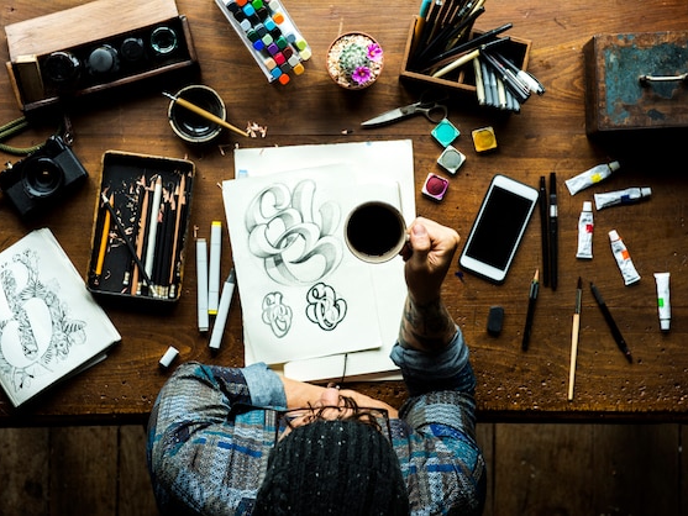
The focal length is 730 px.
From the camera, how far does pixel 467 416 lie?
1187mm

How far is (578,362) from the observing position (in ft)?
4.39

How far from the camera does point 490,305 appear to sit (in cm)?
134

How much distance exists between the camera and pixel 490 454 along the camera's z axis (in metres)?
1.93

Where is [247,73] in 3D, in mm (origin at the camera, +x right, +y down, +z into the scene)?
(-178, -342, 1347)

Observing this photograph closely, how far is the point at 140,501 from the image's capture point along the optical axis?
1905 millimetres

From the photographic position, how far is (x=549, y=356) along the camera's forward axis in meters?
1.34

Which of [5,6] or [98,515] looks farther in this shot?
[98,515]

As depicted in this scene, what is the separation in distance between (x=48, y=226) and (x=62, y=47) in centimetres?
32

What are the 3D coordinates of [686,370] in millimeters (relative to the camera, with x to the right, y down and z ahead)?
(632, 209, 1339)

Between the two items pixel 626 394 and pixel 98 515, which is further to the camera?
pixel 98 515

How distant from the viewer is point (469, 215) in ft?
4.41

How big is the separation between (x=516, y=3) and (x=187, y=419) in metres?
0.94

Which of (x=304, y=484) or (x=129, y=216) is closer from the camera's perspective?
(x=304, y=484)

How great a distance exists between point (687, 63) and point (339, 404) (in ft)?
2.75

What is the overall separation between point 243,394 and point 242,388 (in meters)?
0.01

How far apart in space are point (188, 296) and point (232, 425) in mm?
283

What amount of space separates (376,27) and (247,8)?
0.24 m

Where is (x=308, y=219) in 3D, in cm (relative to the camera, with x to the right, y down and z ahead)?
(-7, -7, 135)

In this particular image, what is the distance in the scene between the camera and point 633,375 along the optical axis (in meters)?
1.34

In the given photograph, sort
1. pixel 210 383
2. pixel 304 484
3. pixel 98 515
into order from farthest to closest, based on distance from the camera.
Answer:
1. pixel 98 515
2. pixel 210 383
3. pixel 304 484

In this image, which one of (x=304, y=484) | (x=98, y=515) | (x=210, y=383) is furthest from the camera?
(x=98, y=515)

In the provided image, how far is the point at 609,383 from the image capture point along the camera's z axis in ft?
4.38
